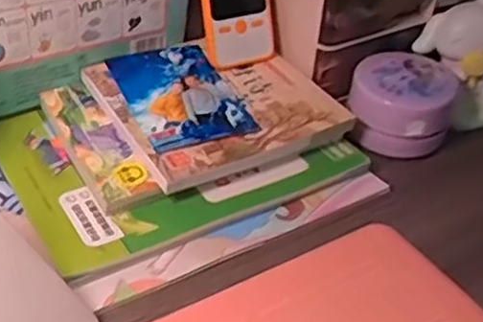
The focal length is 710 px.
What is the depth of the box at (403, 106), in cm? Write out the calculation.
Edges: (346, 104), (455, 104)
True size ≈ 9.0 cm
Size in the image = 455 - 346 = 109 px
Depth = focal length · true size / size in the image = 710 · 9.0 / 109 = 58.6 cm
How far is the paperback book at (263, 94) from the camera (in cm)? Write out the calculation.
Edges: (82, 75), (352, 126)
True size ≈ 22.4 cm
Size in the image = √((352 - 82)² + (126 - 75)²) = 275 px
Depth = focal length · true size / size in the image = 710 · 22.4 / 275 = 57.8 cm
